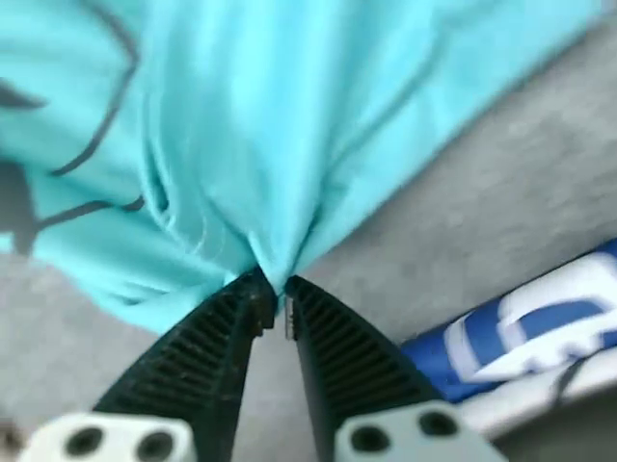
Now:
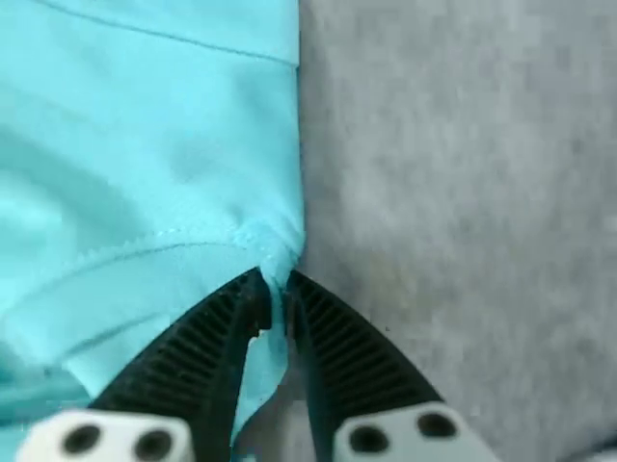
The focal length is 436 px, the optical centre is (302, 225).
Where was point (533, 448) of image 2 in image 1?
[498, 258]
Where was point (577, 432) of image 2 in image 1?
[545, 242]
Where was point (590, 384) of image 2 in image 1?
[557, 183]
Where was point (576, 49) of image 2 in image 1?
out of view
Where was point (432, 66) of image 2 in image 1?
out of view
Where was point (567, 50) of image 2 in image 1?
out of view
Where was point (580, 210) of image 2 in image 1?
out of view
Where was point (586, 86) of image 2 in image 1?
out of view
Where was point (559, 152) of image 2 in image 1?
out of view
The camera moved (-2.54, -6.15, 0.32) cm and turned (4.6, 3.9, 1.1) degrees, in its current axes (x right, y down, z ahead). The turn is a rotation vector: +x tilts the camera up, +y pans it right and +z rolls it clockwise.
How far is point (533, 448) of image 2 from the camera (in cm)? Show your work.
In image 1: (498, 258)
Lens distortion: small
Without the rotation = (498, 258) rotated by (-4.6, -3.9, -1.1) degrees = (466, 289)
Parallax in y = 289 - 448 = -159 px
Pixels from centre = 289 - 225 = 64 px
Depth = (focal length · move down - pixels from centre · move ahead) / parallax = (436 · (-6.15) - 64 · 0.32) / (-159) = (-2681.4 - 20.48) / (-159) = -2701.88 / (-159) = 17.0 cm
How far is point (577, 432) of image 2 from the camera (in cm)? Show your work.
In image 1: (545, 242)
Lens distortion: small
Without the rotation = (545, 242) rotated by (-4.6, -3.9, -1.1) degrees = (509, 272)
Parallax in y = 272 - 432 = -160 px
Pixels from centre = 272 - 225 = 47 px
Depth = (focal length · move down - pixels from centre · move ahead) / parallax = (436 · (-6.15) - 47 · 0.32) / (-160) = (-2681.4 - 15.04) / (-160) = -2696.44 / (-160) = 16.9 cm
